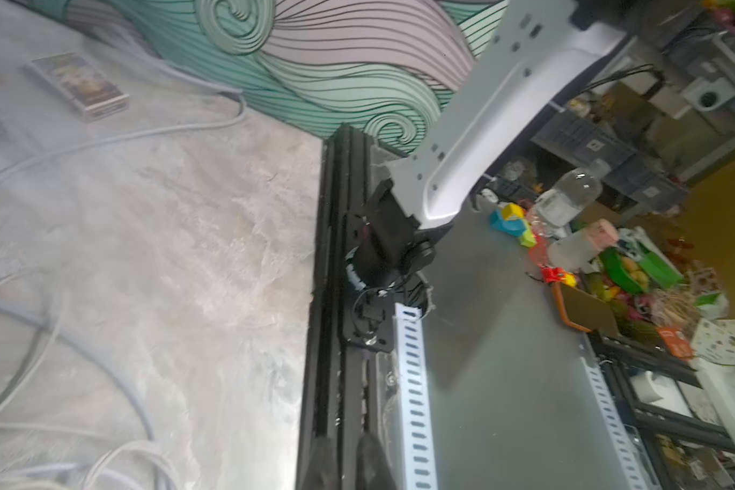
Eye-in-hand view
What would the small printed box at pixel <68, 72> measure tip to tip? (Unit: centimeters) Answer: About 9.6 centimeters.
From the camera, how far is the small printed box at pixel <68, 72>? (Unit: centimeters) Answer: About 43.3 centimeters.
